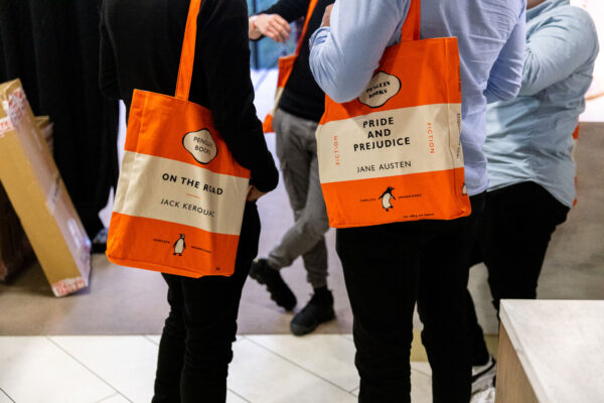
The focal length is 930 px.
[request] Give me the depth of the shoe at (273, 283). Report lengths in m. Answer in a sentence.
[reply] The shoe at (273, 283) is at a depth of 4.8 meters.
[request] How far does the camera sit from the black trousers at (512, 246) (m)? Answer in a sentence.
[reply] Looking through the camera, the black trousers at (512, 246) is about 4.0 meters away.
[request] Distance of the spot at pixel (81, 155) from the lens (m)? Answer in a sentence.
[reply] In camera coordinates, the spot at pixel (81, 155) has a depth of 6.0 meters.
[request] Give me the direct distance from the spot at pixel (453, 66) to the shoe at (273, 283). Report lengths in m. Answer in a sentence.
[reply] The straight-line distance between the spot at pixel (453, 66) and the shoe at (273, 283) is 2.1 meters.
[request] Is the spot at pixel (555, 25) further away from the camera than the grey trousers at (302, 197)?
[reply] No.
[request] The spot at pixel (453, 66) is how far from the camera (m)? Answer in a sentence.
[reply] The estimated depth of the spot at pixel (453, 66) from the camera is 3.0 meters.
